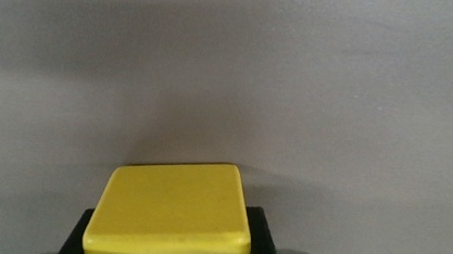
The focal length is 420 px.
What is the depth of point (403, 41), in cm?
14.3
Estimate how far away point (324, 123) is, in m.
0.15
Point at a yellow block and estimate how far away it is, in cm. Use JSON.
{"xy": [166, 239], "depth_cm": 11.7}
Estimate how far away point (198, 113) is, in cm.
15.1
